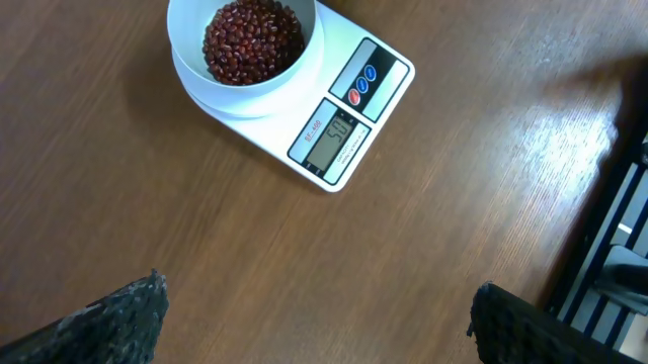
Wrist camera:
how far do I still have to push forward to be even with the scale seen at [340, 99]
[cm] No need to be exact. 25cm
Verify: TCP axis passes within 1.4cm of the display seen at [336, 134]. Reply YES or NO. NO
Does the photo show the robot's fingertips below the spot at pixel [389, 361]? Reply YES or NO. NO
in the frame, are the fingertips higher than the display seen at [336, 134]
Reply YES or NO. NO
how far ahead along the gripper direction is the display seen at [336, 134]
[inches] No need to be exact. 9in
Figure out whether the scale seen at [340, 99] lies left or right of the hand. Right
